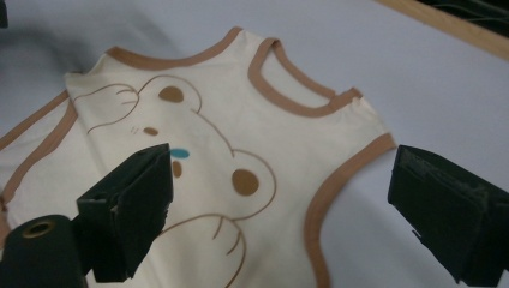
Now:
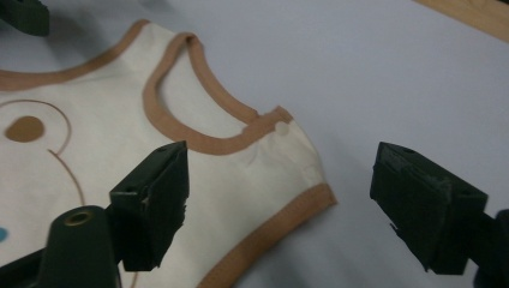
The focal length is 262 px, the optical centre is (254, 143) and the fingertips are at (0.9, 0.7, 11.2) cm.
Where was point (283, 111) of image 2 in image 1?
[356, 90]
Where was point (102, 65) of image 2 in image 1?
[212, 56]
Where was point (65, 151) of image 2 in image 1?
[202, 110]
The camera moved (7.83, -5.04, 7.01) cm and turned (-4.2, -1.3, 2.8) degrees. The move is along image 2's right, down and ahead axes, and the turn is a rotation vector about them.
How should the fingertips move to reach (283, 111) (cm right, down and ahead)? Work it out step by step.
Match in image 1: (356, 90)
Lens distortion: small
Without the rotation = (356, 90) rotated by (4.2, 1.3, -2.8) degrees = (362, 64)
Shift in x = 362 - 283 = 79 px
Pixels from centre = 362 - 254 = 108 px
Depth = (focal length * move right - pixels from centre * move ahead) / shift = (262 * 7.83 - 108 * 7.01) / 79 = (2051.46 - 757.08) / 79 = 1294.38 / 79 = 16.4 cm
Right of the camera = (x - centre x) * depth / focal length = (283 - 254) * 16.4 / 262 = 1.8 cm
Down from the camera = (y - centre y) * depth / focal length = (111 - 143) * 16.4 / 262 = -2.0 cm
From the fingertips = (right, down, depth) - fingertips = (1.8, -2.0, 16.4) - (0.9, 0.7, 11.2) = (0.9, -2.7, 5.2) cm
Between the fingers? no
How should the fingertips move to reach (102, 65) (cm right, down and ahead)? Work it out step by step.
Match in image 1: (212, 56)
Lens distortion: small
Without the rotation = (212, 56) rotated by (4.2, 1.3, -2.8) degrees = (212, 37)
Shift in x = 212 - 102 = 110 px
Pixels from centre = 212 - 254 = -42 px
Depth = (focal length * move right - pixels from centre * move ahead) / shift = (262 * 7.83 - (-42) * 7.01) / 110 = (2051.46 - (-294.42)) / 110 = 2345.88 / 110 = 21.3 cm
Right of the camera = (x - centre x) * depth / focal length = (102 - 254) * 21.3 / 262 = -12.4 cm
Down from the camera = (y - centre y) * depth / focal length = (65 - 143) * 21.3 / 262 = -6.3 cm
From the fingertips = (right, down, depth) - fingertips = (-12.4, -6.3, 21.3) - (0.9, 0.7, 11.2) = (-13.3, -7.0, 10.1) cm
Between the fingers? no
